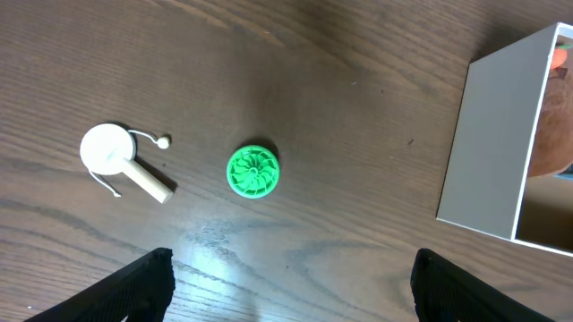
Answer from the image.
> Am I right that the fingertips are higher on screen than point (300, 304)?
yes
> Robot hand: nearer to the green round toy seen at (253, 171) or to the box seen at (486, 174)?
the green round toy
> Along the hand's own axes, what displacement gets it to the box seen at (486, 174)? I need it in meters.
0.188 metres right / 0.059 metres down / 0.169 metres forward
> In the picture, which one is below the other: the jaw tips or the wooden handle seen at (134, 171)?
the jaw tips
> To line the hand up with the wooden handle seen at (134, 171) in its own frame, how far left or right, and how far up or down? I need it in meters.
0.150 metres left / 0.061 metres down
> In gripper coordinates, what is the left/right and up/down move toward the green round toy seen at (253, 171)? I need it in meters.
0.033 metres left / 0.062 metres down
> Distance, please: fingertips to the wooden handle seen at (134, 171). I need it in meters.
0.241 metres
